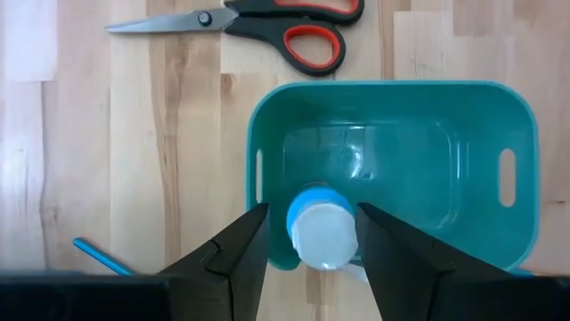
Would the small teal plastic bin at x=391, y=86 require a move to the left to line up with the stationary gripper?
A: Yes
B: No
A
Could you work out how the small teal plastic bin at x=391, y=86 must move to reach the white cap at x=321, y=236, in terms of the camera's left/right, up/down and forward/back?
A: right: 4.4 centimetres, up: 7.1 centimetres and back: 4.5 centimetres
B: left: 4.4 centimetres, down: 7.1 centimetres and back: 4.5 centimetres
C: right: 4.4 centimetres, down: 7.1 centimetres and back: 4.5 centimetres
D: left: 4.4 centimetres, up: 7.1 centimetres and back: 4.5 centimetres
B
